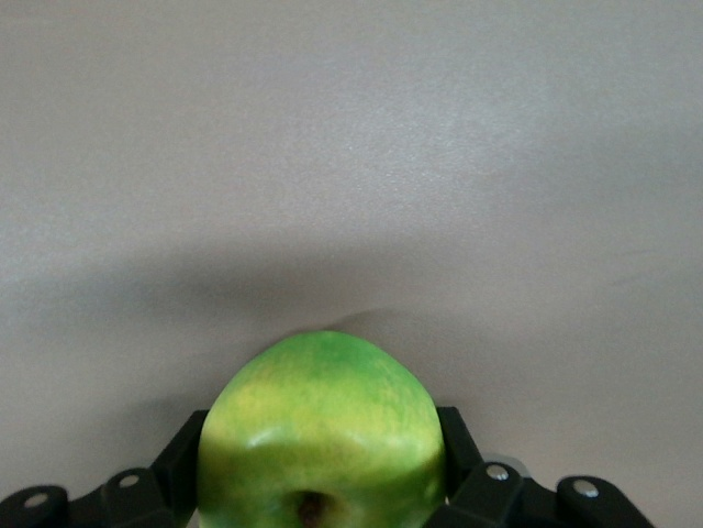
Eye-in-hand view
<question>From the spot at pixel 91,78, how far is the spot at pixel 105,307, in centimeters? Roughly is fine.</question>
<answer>9cm</answer>
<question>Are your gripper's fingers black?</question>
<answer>Yes, they're black.</answer>
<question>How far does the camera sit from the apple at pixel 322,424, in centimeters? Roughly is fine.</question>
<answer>11cm</answer>
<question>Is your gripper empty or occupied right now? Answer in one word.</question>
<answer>Occupied</answer>
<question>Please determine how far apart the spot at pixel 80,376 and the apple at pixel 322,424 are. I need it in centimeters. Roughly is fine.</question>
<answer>12cm</answer>
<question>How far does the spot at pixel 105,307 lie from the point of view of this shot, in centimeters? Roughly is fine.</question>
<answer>17cm</answer>
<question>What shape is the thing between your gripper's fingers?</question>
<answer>It is roundish, like a slightly uneven ball.</answer>
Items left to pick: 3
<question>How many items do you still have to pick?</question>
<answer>3 items</answer>
